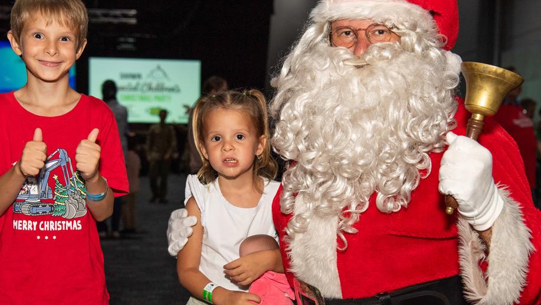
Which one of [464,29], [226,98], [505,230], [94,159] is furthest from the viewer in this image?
[464,29]

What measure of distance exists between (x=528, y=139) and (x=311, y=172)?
14.0ft

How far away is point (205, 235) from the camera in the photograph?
1.85m

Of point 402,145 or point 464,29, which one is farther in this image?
point 464,29

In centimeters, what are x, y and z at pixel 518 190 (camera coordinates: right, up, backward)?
(51, -8, -130)

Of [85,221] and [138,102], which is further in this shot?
[138,102]

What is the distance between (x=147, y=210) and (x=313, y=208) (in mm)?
7955

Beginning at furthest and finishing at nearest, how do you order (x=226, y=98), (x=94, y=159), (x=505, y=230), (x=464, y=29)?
(x=464, y=29)
(x=226, y=98)
(x=94, y=159)
(x=505, y=230)

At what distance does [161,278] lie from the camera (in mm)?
4684

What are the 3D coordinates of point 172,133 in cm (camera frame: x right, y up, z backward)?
(-158, 30, -1013)

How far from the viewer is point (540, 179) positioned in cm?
730

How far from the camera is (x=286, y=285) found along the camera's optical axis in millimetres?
1726

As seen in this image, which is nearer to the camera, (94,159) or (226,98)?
(94,159)

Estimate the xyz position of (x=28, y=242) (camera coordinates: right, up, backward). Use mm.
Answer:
(-644, -237, -1666)

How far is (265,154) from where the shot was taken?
192cm

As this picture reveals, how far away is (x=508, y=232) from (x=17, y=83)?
15.9m

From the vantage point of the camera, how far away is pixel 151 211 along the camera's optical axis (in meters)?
8.95

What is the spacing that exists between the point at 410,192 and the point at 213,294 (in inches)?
26.4

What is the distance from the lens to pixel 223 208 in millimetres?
1862

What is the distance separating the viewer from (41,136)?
152 cm

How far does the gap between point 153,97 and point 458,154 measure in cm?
1520

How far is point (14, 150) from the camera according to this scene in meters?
1.69

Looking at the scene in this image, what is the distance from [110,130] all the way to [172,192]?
34.0 ft
